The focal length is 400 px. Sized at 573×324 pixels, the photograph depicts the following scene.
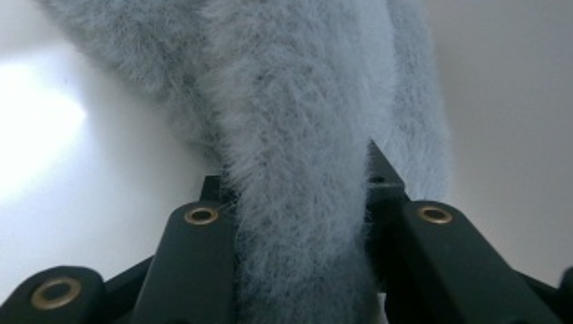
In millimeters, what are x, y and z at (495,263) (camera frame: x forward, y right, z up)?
(64, 33, -16)

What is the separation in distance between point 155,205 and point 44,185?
4.2 centimetres

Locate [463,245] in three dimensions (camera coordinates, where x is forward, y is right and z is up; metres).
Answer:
(0.068, 0.030, -0.014)

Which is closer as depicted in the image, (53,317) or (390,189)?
(53,317)

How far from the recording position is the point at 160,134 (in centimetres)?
16.4

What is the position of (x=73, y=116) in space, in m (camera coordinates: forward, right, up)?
(0.154, -0.086, 0.018)

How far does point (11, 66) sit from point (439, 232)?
0.165 metres

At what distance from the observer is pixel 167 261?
63mm

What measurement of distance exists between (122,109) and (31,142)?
0.119ft

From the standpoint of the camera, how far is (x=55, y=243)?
0.143 meters

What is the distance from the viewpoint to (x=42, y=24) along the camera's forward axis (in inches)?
6.12

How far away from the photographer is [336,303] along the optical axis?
0.080m

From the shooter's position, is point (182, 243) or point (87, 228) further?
point (87, 228)

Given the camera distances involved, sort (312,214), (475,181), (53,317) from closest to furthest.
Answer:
(53,317)
(312,214)
(475,181)

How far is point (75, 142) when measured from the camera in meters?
0.153

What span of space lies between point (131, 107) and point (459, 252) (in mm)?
140

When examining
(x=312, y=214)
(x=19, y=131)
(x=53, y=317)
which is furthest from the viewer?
(x=19, y=131)

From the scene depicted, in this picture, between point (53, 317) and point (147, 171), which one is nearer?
point (53, 317)

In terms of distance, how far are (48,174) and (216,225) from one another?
108mm

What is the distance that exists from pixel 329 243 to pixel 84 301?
45 mm

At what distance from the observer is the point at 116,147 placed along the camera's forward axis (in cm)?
15.8

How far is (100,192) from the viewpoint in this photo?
15.2 cm

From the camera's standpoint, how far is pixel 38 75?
15.3 centimetres
